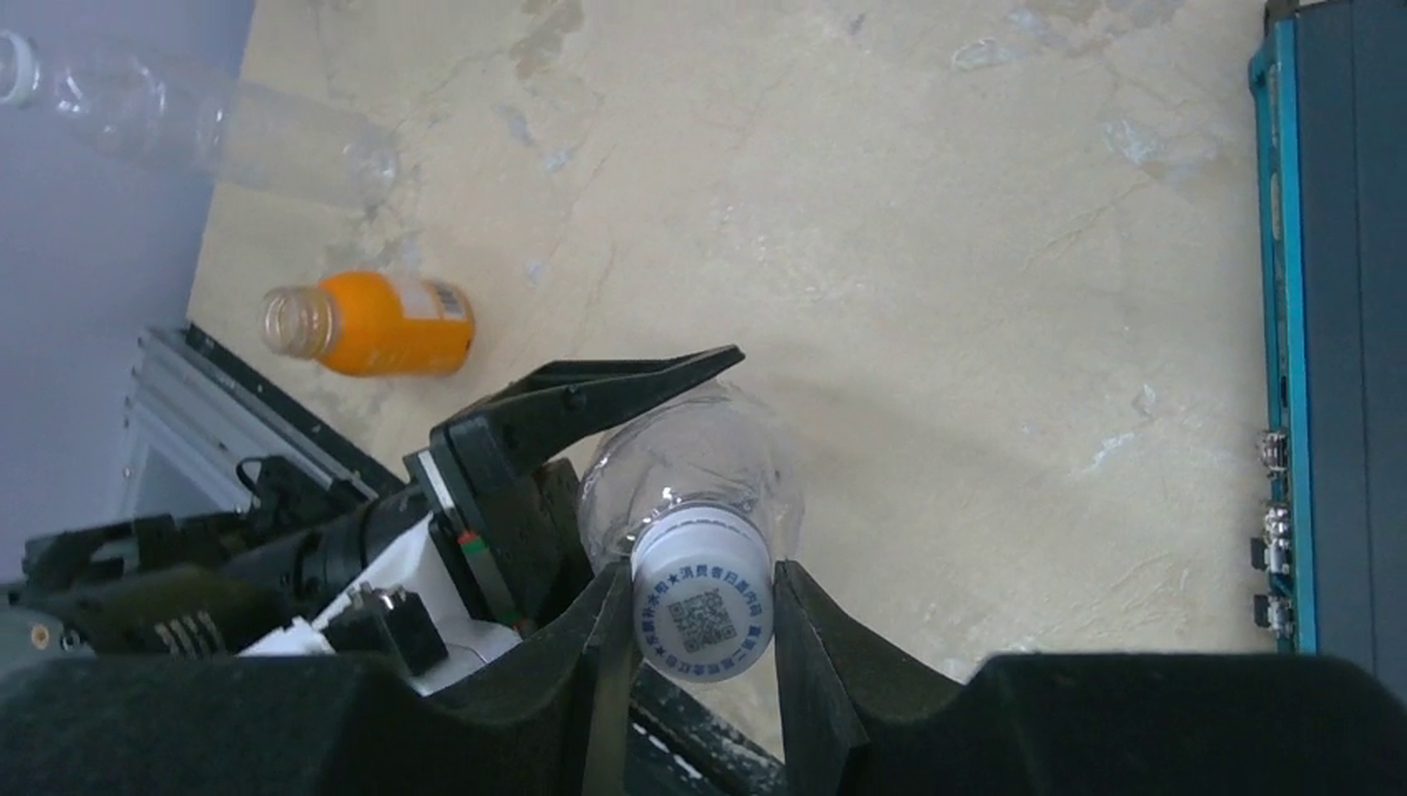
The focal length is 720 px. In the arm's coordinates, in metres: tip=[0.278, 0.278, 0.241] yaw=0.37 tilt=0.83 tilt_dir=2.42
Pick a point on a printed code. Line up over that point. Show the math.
Printed code: at (701, 617)
Where the gripper would land: (704, 584)
Gap right in the image ≈ 0.005 m
Gap up in the image ≈ -0.003 m
Image right, in the arm's axes = (cos(yaw), sin(yaw)) = (cos(0.37), sin(0.37)) = (0.932, 0.362)
Image up, in the arm's axes = (-sin(yaw), cos(yaw)) = (-0.362, 0.932)
Move = gap right * image right + gap up * image up = 0.005 * (0.932, 0.362) + (-0.003) * (-0.362, 0.932) = (0.006, -0.001) m
Target = tip + move = (0.278, 0.278) + (0.006, -0.001) = (0.284, 0.277) m
Distance to move = sqrt(0.006^2 + (-0.001)^2) = 0.006 m
Already lined up (within 0.02 m)? 0.006 < 0.02, so yes
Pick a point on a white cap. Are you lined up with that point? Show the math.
White cap: at (701, 563)
Where the gripper would land: (704, 584)
Gap right in the image ≈ 0.007 m
Gap up in the image ≈ 0.008 m
Image right, in the arm's axes = (cos(yaw), sin(yaw)) = (cos(0.37), sin(0.37)) = (0.932, 0.362)
Image up, in the arm's axes = (-sin(yaw), cos(yaw)) = (-0.362, 0.932)
Move = gap right * image right + gap up * image up = 0.007 * (0.932, 0.362) + 0.008 * (-0.362, 0.932) = (0.004, 0.010) m
Target = tip + move = (0.278, 0.278) + (0.004, 0.010) = (0.282, 0.288) m
Distance to move = sqrt(0.004^2 + 0.010^2) = 0.011 m
Lined up (within 0.02 m)? 0.011 < 0.02, so yes
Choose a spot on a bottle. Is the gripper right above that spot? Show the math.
Bottle: at (148, 106)
Where the gripper would land: (704, 584)
Gap right in the image ≈ -0.355 m
Gap up in the image ≈ 0.187 m
Image right, in the arm's axes = (cos(yaw), sin(yaw)) = (cos(0.37), sin(0.37)) = (0.932, 0.362)
Image up, in the arm's axes = (-sin(yaw), cos(yaw)) = (-0.362, 0.932)
Move = gap right * image right + gap up * image up = -0.355 * (0.932, 0.362) + 0.187 * (-0.362, 0.932) = (-0.399, 0.046) m
Target = tip + move = (0.278, 0.278) + (-0.399, 0.046) = (-0.121, 0.324) m
Distance to move = sqrt((-0.399)^2 + 0.046^2) = 0.402 m
Lined up (within 0.02 m)? 0.402 >= 0.02, so no
